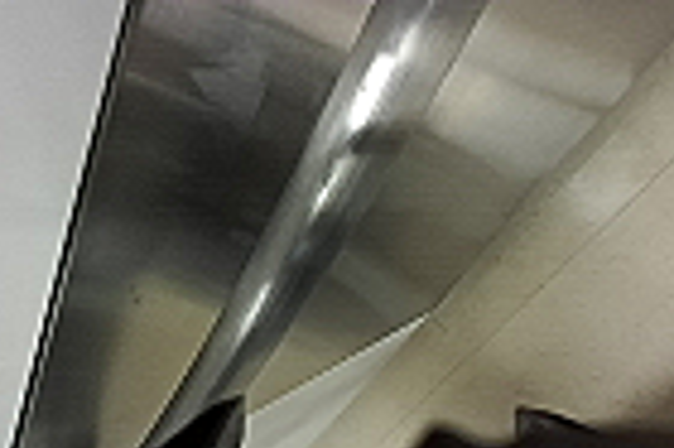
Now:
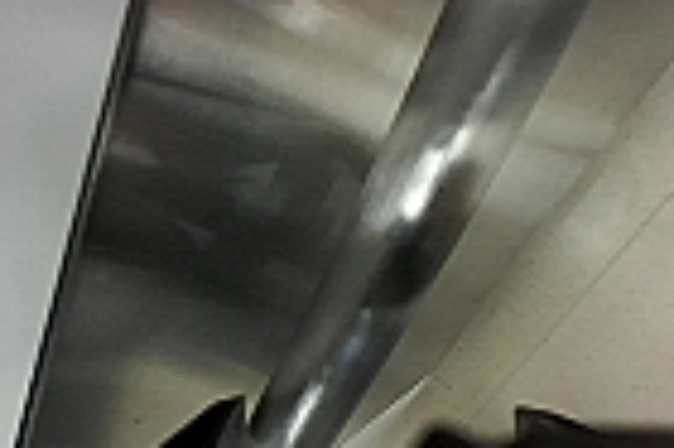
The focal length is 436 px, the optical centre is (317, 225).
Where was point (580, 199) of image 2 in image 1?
[592, 149]
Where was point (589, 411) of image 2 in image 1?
[579, 356]
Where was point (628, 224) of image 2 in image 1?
[638, 175]
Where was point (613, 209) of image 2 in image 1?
[625, 160]
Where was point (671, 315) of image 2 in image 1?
[670, 267]
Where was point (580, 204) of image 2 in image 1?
[591, 154]
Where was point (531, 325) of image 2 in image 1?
[531, 272]
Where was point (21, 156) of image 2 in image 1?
out of view
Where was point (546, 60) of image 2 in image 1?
out of view
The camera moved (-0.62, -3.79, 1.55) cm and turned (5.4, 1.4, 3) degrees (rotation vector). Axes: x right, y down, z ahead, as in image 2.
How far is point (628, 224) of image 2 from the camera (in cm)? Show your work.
In image 1: (638, 175)
Lens distortion: small
With the camera's turn undone = (638, 175) rotated by (-5.4, -1.4, -3) degrees = (618, 201)
Shift in y = 201 − 224 = -23 px
Pixels from centre = 201 − 225 = -24 px
Depth = (focal length × move down − pixels from centre × move ahead) / shift = (436 × (-3.79) − (-24) × 1.55) / (-23) = (-1652.44 − (-37.2)) / (-23) = -1615.24 / (-23) = 70.2 cm
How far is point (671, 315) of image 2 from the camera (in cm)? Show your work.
In image 1: (670, 267)
Lens distortion: small
With the camera's turn undone = (670, 267) rotated by (-5.4, -1.4, -3) degrees = (659, 289)
Shift in y = 289 − 315 = -26 px
Pixels from centre = 289 − 225 = 64 px
Depth = (focal length × move down − pixels from centre × move ahead) / shift = (436 × (-3.79) − 64 × 1.55) / (-26) = (-1652.44 − 99.2) / (-26) = -1751.64 / (-26) = 67.4 cm
